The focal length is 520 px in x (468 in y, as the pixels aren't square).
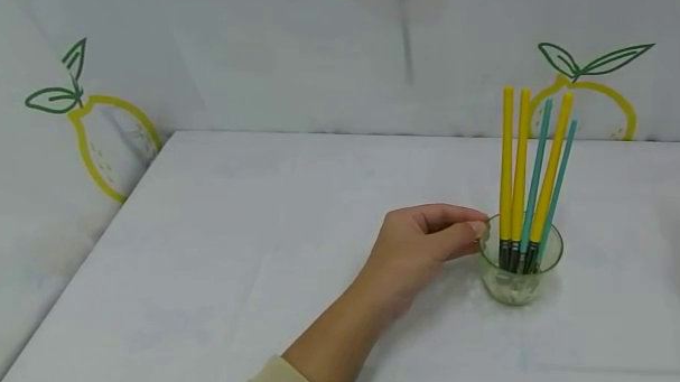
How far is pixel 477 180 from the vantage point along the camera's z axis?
0.581 metres

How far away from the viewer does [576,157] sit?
0.585 meters

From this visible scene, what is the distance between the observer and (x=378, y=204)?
570mm

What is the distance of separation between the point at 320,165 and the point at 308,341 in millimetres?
262

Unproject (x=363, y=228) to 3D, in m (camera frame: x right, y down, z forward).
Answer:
(0.026, 0.042, 0.557)

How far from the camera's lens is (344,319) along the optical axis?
0.423 m

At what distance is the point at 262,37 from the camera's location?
57.3 cm

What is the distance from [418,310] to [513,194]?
150mm

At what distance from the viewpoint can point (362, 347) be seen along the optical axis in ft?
1.434

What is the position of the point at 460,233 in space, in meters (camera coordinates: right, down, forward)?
(0.104, 0.040, 0.449)

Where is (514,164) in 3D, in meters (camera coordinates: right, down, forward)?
(0.156, -0.025, 0.453)

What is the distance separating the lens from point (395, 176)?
1.978 feet

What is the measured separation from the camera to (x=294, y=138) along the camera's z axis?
0.690 metres

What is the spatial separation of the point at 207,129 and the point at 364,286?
0.386 m

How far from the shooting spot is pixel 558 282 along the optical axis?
1.633 feet
